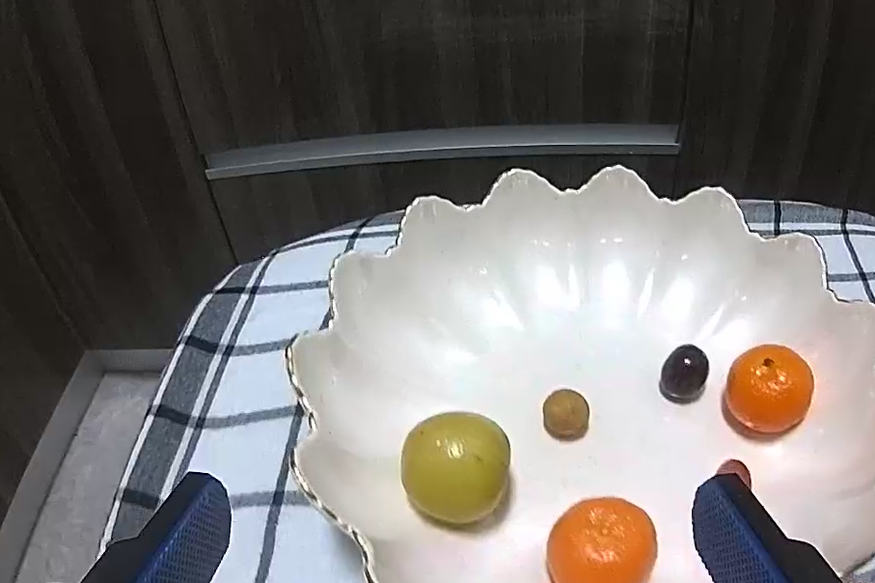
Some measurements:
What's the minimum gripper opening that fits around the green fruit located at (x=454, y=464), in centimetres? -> Best guess: 4.5cm.
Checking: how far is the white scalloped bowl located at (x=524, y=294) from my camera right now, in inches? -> About 13.7in.
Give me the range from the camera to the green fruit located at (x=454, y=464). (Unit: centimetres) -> Roughly 23.1cm from the viewpoint.
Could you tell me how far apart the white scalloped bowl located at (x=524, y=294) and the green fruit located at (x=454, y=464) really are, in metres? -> Around 0.144m, point to point.
